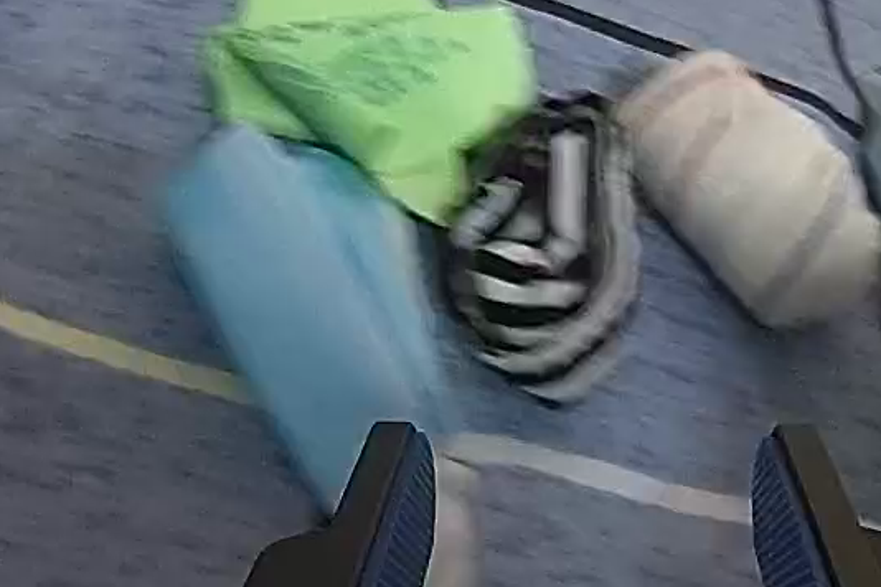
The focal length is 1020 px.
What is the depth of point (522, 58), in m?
0.30
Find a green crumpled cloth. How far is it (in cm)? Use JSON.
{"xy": [368, 71], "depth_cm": 26.6}
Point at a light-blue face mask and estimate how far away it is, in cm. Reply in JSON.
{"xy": [302, 302], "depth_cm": 20.1}
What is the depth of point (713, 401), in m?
0.26
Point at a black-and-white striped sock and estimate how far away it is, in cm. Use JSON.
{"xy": [550, 253], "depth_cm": 23.8}
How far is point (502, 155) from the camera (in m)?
0.25
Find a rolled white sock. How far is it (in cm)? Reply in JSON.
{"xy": [764, 187], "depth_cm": 26.9}
